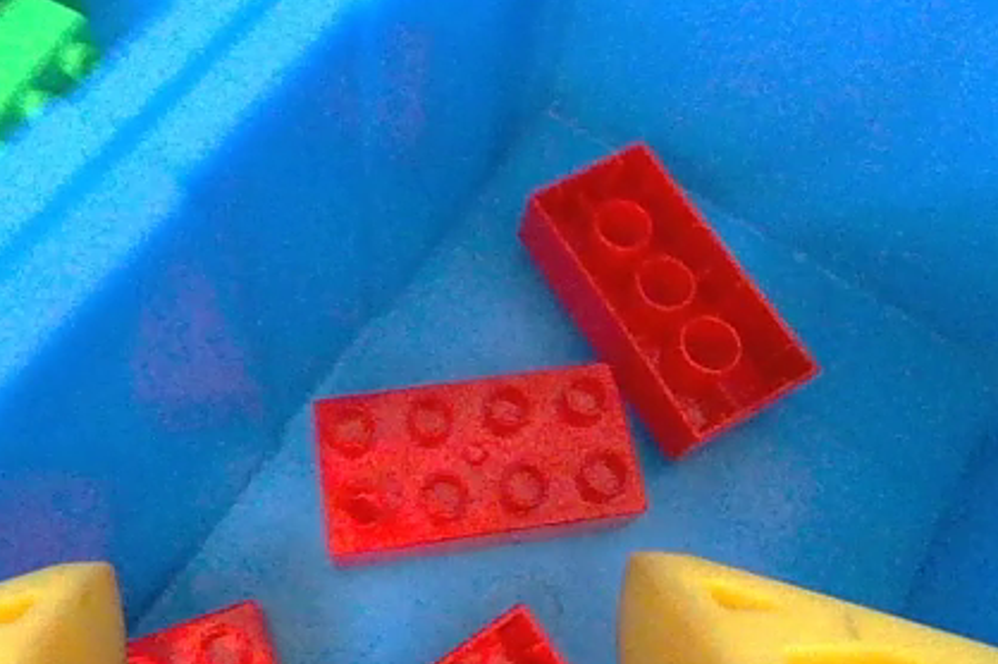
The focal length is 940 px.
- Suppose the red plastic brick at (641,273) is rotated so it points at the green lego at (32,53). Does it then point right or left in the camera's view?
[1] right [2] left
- 2
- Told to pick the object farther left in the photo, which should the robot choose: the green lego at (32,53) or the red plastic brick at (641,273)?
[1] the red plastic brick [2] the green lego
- 2
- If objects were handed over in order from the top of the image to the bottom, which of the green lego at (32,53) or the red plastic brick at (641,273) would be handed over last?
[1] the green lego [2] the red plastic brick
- 2
